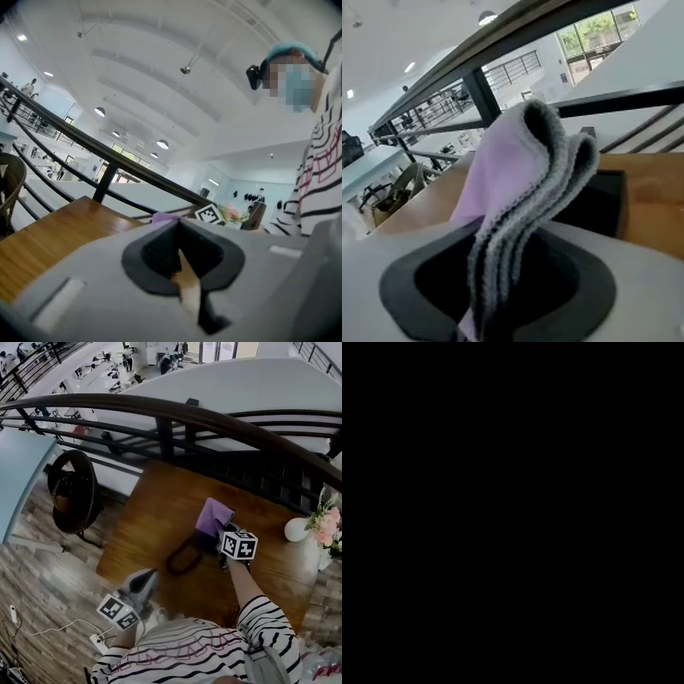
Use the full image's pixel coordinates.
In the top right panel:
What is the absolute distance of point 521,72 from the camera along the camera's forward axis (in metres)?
5.944

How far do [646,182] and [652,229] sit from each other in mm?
81

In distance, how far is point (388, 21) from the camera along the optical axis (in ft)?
11.025

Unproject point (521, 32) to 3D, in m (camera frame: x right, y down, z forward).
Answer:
(0.020, -0.298, 0.322)

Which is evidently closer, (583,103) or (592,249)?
(592,249)

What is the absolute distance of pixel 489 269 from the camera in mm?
85

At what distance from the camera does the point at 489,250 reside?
8.4 centimetres

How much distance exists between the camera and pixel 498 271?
8.6 centimetres

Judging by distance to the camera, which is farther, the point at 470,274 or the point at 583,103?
the point at 583,103

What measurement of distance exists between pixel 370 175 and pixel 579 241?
1.394 m

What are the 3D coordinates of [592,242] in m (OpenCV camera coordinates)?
(0.036, 0.033, 0.080)

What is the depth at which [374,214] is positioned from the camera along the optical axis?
909 mm

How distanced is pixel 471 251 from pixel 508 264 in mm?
19

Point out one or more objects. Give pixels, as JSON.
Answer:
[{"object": "cloth", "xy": [512, 162]}, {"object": "telephone", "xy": [608, 201]}]

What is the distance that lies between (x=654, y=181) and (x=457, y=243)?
288mm

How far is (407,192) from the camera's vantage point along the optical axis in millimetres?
1061

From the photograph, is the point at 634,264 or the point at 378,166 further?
the point at 378,166

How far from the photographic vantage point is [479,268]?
0.087m
